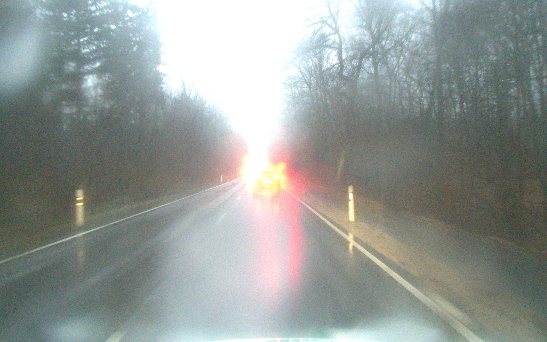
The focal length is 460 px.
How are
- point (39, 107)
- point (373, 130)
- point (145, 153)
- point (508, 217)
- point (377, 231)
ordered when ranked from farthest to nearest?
point (145, 153) → point (373, 130) → point (39, 107) → point (508, 217) → point (377, 231)

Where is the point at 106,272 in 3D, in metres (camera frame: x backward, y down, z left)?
(-7.02, 1.52, 2.62)

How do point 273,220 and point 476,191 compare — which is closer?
point 476,191

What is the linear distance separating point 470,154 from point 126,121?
28.0 meters

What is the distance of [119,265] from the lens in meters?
7.49

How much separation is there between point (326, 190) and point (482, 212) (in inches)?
285

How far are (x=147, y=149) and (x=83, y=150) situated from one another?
1107cm

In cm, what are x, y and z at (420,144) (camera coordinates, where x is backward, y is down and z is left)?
(-3343, -168, -1032)

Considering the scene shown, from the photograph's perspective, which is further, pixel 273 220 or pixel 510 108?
pixel 273 220

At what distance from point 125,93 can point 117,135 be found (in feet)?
11.4

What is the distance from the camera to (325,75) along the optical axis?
42.0 meters

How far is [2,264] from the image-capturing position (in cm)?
818

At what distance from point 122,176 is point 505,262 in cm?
3158

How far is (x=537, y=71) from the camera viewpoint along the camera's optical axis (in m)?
16.1

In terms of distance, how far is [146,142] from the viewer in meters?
43.5

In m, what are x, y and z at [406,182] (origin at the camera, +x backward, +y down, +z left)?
(-29.40, 0.85, -8.20)

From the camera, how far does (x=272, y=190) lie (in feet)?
91.3

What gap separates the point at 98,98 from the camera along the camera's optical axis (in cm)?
3410

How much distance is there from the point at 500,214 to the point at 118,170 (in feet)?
98.8

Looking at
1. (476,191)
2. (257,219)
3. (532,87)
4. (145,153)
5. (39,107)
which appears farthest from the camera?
(145,153)

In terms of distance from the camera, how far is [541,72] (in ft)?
52.9

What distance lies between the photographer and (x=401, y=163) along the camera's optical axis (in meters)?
32.7

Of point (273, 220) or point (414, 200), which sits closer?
point (414, 200)
